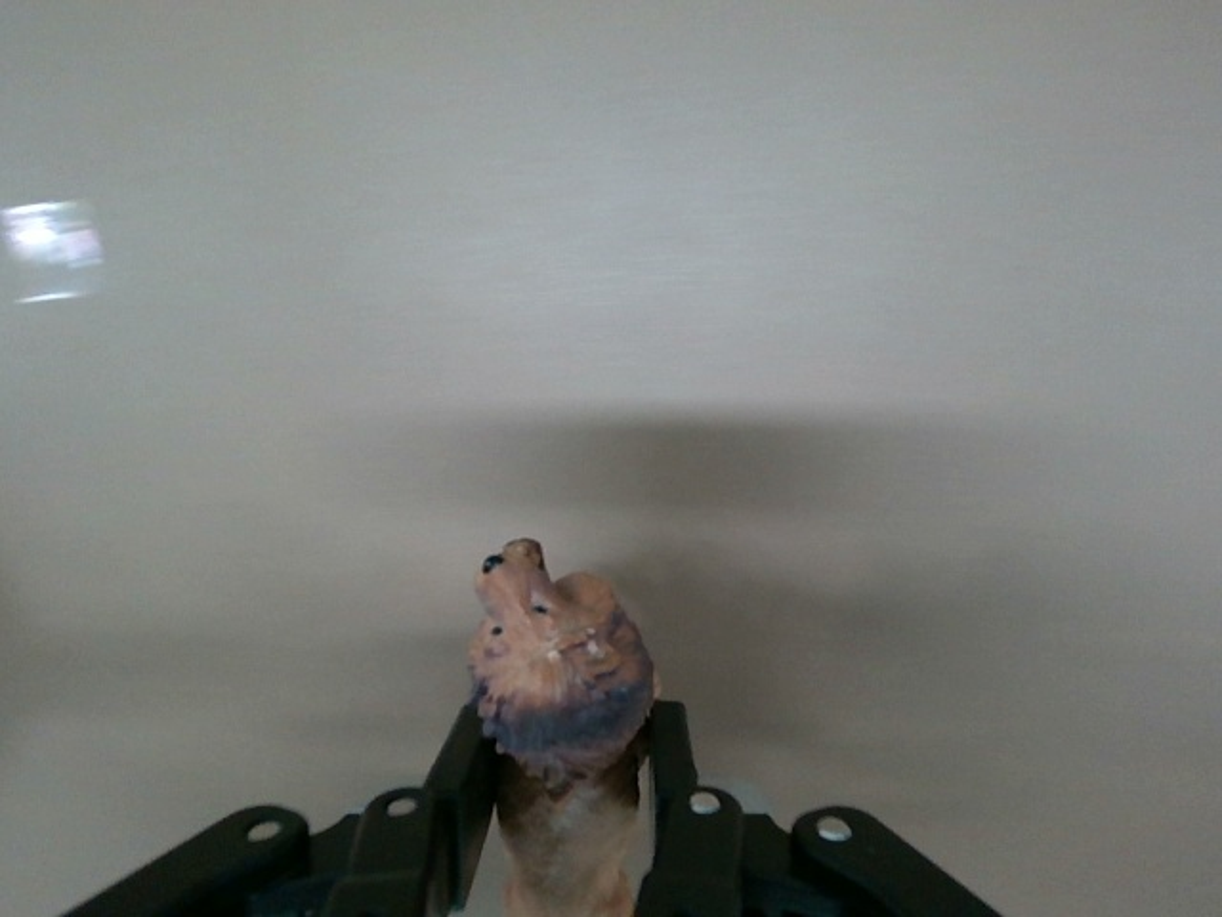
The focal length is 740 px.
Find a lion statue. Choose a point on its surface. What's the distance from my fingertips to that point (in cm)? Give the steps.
Where the fingertips would meet: pixel (570, 746), depth ≈ 16.4 cm
Lion statue: pixel (556, 669), depth ≈ 12.1 cm
Forward = object depth - fingertip depth = 12.1 - 16.4 = -4.3 cm
Right of the fingertips ≈ 0.0 cm
Down from the fingertips ≈ -2.9 cm
Total distance = √(forward² + right² + down²) = √((-4.3)² + 0.0² + (-2.9)²) = 5.2 cm
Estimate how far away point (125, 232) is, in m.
0.235
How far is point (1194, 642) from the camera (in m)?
0.227
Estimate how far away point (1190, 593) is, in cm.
22.4
